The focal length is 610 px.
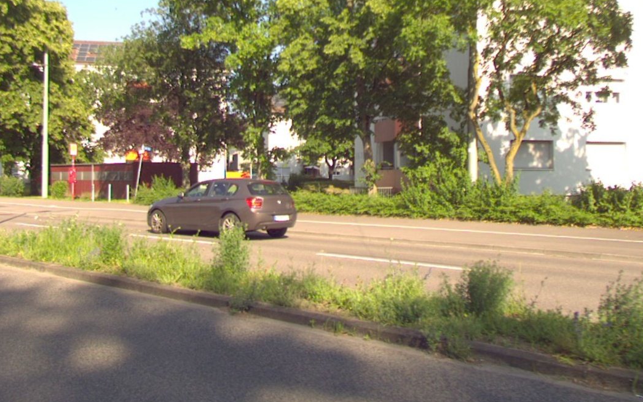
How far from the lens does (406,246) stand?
1388 centimetres

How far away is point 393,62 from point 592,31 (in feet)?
20.7

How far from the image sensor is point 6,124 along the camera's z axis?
39614 millimetres

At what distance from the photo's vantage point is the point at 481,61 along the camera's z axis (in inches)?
809

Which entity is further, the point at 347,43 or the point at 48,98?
the point at 48,98

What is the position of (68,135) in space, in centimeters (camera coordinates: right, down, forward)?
(-2132, -535, 5005)

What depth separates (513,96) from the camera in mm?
21741

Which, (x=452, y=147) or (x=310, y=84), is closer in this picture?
(x=452, y=147)

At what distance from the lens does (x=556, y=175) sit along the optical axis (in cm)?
2653

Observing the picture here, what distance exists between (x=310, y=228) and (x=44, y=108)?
33352 mm

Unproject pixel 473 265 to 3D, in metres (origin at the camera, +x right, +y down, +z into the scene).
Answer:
(2.54, 1.03, 10.65)

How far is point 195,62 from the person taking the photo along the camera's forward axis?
1184 inches

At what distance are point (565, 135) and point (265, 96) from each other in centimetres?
1277

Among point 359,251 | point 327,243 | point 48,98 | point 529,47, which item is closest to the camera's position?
point 359,251

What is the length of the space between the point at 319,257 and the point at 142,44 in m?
21.0

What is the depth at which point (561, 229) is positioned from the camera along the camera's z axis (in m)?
16.4

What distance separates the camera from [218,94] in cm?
3089

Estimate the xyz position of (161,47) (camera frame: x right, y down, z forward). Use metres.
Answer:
(-7.77, -7.26, 28.87)

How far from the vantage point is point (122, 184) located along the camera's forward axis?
36599 mm

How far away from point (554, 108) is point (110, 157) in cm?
4763

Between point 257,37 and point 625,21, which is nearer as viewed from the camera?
point 625,21

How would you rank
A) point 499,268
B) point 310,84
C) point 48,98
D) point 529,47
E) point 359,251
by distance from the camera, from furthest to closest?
point 48,98, point 310,84, point 529,47, point 359,251, point 499,268

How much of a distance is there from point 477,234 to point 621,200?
13.3ft
